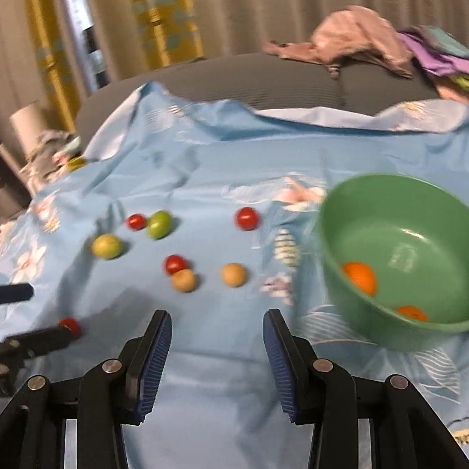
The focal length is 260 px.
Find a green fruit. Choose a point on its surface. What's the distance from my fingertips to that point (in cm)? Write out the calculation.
Where the fingertips would meet: at (221, 320), depth: about 12.9 cm
Green fruit: at (159, 226), depth: about 36.0 cm
Forward = object depth - fingertip depth = 36.0 - 12.9 = 23.1 cm
Right of the fingertips: about -8.4 cm
Down from the fingertips: about -6.7 cm
Straight-line distance = sqrt(forward^2 + right^2 + down^2) = sqrt(23.1^2 + (-8.4)^2 + (-6.7)^2) = 25.5 cm
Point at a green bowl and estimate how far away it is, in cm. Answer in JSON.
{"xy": [431, 253], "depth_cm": 24.3}
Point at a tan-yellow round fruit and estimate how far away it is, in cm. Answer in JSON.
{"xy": [233, 274], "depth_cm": 27.7}
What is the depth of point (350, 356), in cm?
19.8
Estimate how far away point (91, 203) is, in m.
0.450
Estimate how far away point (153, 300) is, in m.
0.292
